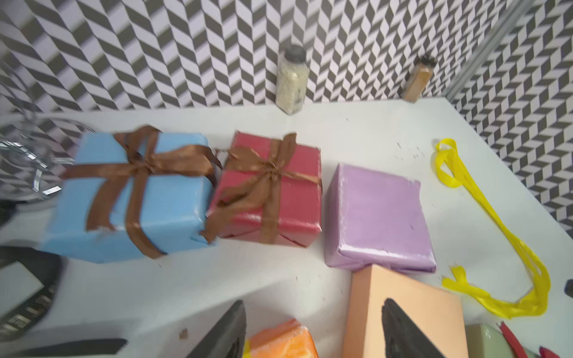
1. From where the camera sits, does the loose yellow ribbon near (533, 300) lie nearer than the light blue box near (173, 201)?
no
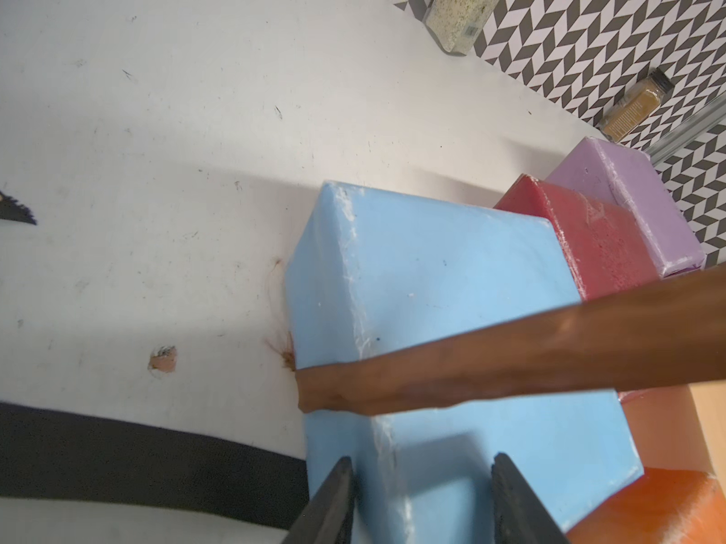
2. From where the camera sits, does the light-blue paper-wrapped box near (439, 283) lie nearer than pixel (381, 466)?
no
